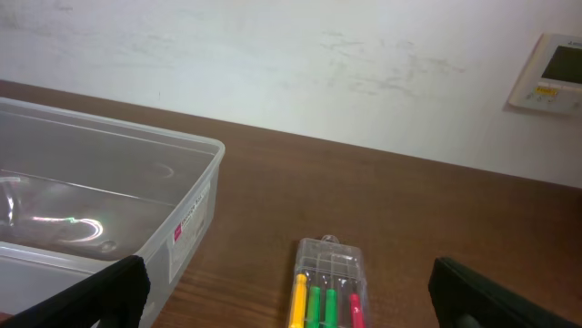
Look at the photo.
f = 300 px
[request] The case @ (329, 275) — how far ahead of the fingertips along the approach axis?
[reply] 6.2 in
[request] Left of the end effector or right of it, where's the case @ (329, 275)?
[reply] Right
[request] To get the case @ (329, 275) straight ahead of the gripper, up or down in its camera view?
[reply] Down
